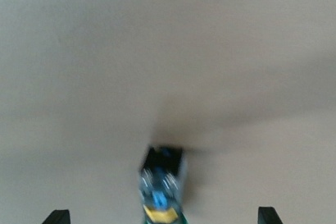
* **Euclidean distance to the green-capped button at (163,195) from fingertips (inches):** 2.2
